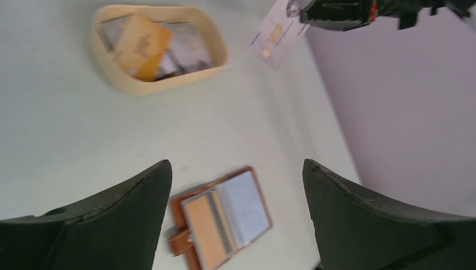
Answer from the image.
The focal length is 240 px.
Input: In image terms, is the silvery credit card at (282, 27) left of the end effector?
Output: nope
Input: how far do I still have to push forward to be even with the silvery credit card at (282, 27)
Give it in centimetres. Roughly is fine. Just the number.
Output: 21
